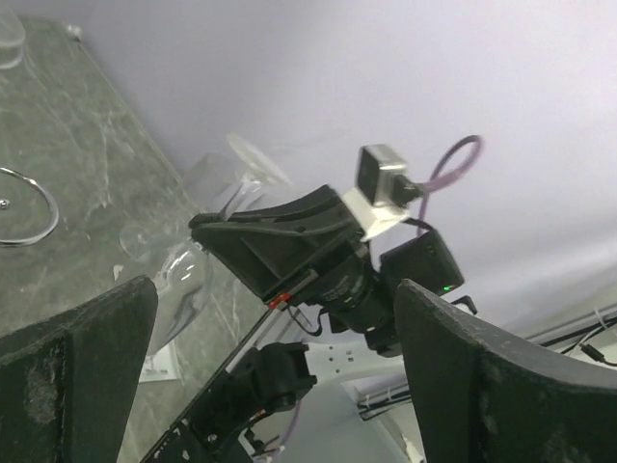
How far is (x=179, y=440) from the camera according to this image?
535 millimetres

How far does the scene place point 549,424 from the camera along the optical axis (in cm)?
6.2

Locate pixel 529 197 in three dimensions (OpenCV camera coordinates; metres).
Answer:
(0.377, -0.058, 0.722)

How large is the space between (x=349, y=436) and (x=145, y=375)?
451 mm

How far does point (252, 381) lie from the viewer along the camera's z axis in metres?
0.580

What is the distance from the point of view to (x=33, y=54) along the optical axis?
0.692 metres

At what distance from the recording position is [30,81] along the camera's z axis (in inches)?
25.87

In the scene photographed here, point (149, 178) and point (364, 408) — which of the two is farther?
point (364, 408)

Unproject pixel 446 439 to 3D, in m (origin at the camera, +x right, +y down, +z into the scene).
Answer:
(0.033, 0.050, 0.100)

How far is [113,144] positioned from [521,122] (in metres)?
0.699

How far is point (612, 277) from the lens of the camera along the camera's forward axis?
73.1 cm

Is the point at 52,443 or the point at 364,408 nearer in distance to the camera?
the point at 52,443

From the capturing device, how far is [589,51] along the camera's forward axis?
2.100 feet

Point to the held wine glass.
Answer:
(174, 284)

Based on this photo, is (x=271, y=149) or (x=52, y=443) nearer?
(x=52, y=443)

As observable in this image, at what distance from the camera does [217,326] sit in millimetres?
697

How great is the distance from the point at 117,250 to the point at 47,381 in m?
0.589

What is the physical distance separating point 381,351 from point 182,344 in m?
0.328
